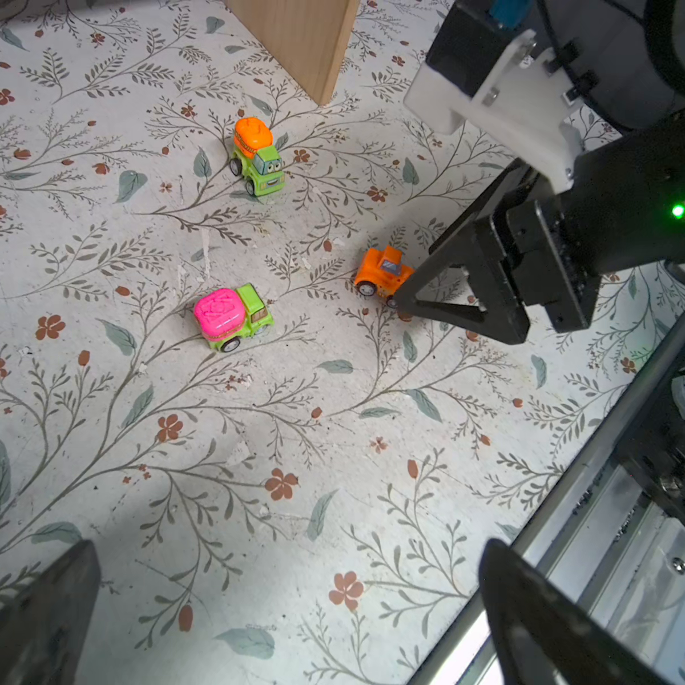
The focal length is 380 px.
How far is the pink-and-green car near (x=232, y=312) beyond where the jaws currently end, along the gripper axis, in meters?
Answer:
roughly 0.154 m
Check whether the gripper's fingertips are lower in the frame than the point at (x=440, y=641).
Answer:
no
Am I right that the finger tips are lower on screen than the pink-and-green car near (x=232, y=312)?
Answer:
yes
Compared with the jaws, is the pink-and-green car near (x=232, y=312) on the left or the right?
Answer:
left
